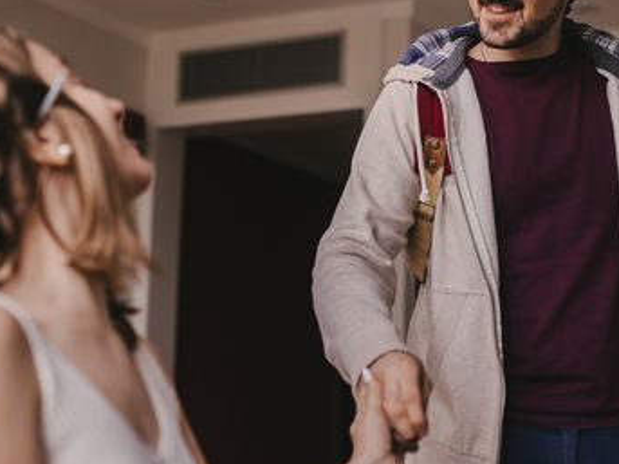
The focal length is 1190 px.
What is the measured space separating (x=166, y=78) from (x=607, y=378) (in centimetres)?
438

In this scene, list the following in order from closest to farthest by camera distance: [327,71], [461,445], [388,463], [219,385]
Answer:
1. [388,463]
2. [461,445]
3. [327,71]
4. [219,385]

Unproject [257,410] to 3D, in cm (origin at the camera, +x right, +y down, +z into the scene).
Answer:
(-30, 102, 682)

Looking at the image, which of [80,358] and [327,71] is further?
[327,71]

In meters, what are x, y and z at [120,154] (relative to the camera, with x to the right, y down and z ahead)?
(-0.16, -0.07, 1.02)

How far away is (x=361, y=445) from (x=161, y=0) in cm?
435

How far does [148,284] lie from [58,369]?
15.6 feet

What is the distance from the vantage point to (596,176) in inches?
65.1

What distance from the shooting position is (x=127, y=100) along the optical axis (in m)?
5.62

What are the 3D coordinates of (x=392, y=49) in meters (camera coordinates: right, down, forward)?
(0.36, -0.78, 5.09)

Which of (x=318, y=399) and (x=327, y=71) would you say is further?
(x=318, y=399)

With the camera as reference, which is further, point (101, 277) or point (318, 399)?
point (318, 399)

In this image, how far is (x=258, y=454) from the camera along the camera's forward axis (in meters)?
6.79

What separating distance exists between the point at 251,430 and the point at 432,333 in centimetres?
520

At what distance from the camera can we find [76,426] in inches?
34.9

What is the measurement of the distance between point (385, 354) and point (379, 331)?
88 millimetres

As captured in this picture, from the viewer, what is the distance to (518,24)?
5.45ft

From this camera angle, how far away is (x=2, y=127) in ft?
3.11

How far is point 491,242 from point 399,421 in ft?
1.67

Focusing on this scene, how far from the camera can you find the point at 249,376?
6.73 metres

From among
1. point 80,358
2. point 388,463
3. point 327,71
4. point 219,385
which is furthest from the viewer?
point 219,385

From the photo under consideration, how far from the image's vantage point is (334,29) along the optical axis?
5268mm

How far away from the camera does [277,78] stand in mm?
5402
